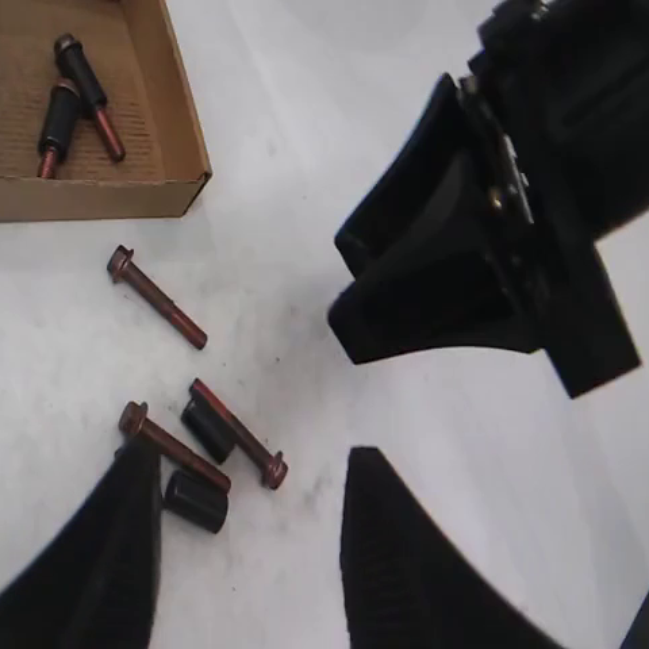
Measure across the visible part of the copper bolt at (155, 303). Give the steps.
Real span ≈ 5.8 cm
Endpoints: (114, 255), (190, 343)
Span in pixels = √((190 − 114)² + (343 − 255)²) = 116 px
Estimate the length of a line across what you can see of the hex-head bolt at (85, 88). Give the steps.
Real span ≈ 7.5 cm
Endpoints: (60, 37), (120, 160)
Span in pixels = √((120 − 60)² + (160 − 37)²) = 137 px
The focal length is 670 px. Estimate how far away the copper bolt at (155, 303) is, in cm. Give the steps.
Distance = focal length × real span ÷ span in pixels = 670 × 5.8 ÷ 116 = 33.5 cm
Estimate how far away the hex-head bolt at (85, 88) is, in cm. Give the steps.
Distance = focal length × real span ÷ span in pixels = 670 × 7.5 ÷ 137 = 36.7 cm
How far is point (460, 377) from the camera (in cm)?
44.3
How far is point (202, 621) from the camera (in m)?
0.288
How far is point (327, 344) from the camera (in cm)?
39.6
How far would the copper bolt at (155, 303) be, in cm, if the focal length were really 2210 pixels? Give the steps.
Distance = focal length × real span ÷ span in pixels = 2210 × 5.8 ÷ 116 = 110.5 cm
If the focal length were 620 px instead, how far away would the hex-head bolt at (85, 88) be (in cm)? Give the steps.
Distance = focal length × real span ÷ span in pixels = 620 × 7.5 ÷ 137 = 33.9 cm
